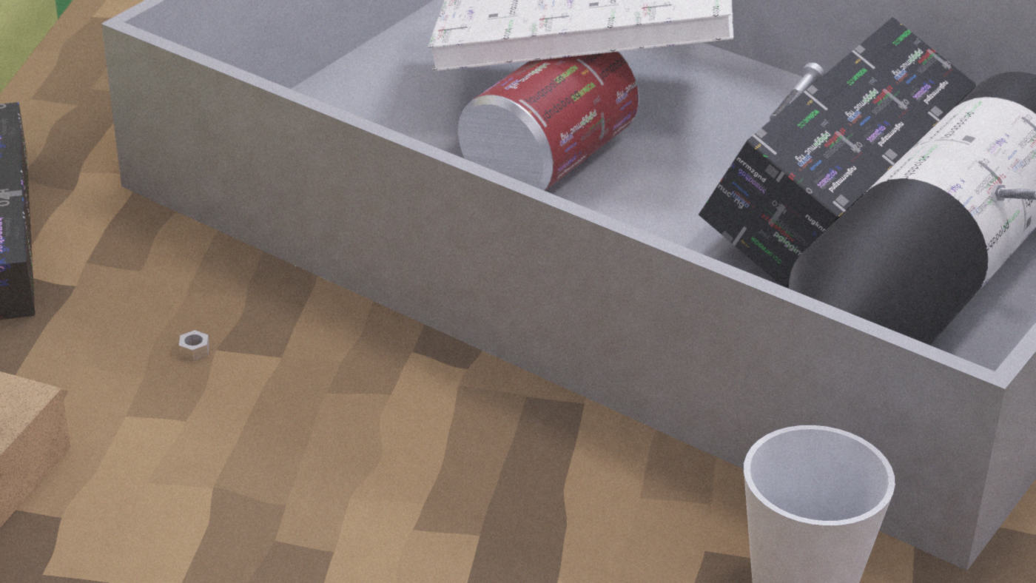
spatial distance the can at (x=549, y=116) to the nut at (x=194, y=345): 26.9 centimeters
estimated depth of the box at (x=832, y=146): 118.2 centimeters
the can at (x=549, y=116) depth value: 123.3 centimeters
